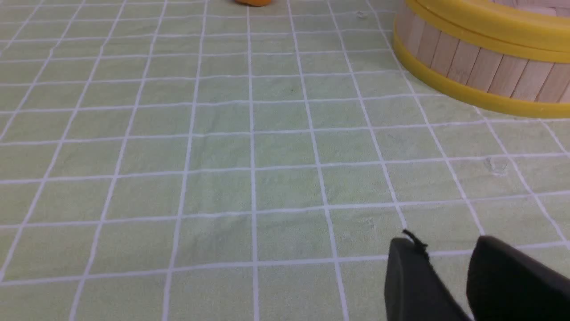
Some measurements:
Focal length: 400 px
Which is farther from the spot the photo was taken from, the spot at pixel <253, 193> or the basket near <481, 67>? basket near <481, 67>
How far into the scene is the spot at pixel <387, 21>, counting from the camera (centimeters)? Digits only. 43.6
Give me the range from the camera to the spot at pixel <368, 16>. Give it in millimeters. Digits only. 443
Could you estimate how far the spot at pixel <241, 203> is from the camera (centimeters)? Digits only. 26.0
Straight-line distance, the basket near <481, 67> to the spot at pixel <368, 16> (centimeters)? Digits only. 16.3
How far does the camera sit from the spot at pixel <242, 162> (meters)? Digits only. 0.286
